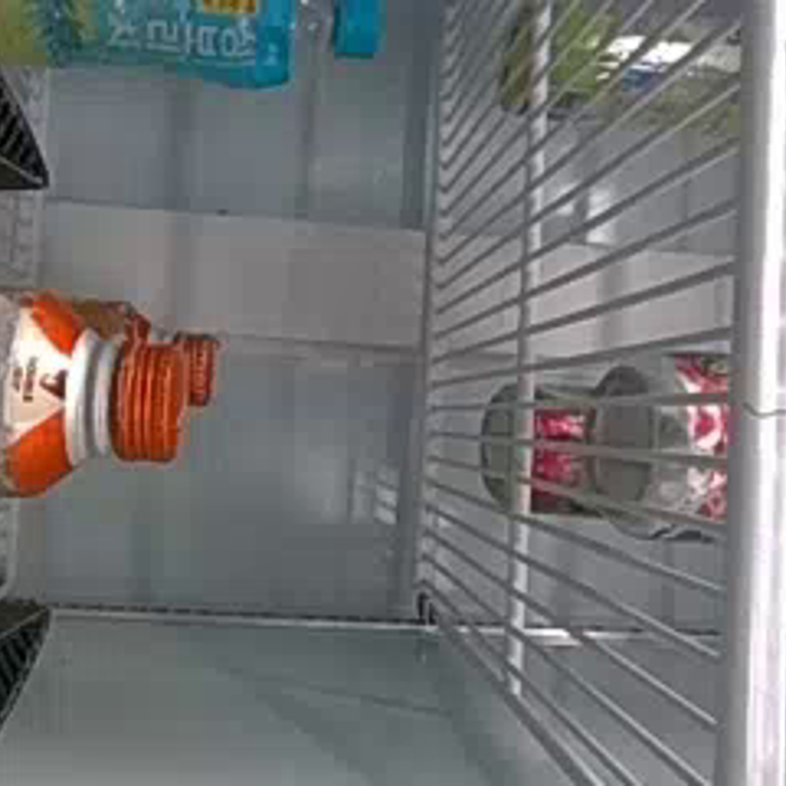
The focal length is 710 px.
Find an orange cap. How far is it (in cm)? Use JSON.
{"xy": [149, 388], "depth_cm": 21.7}
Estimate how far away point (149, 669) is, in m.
0.384
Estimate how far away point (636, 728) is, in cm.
22.6
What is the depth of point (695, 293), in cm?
51.9
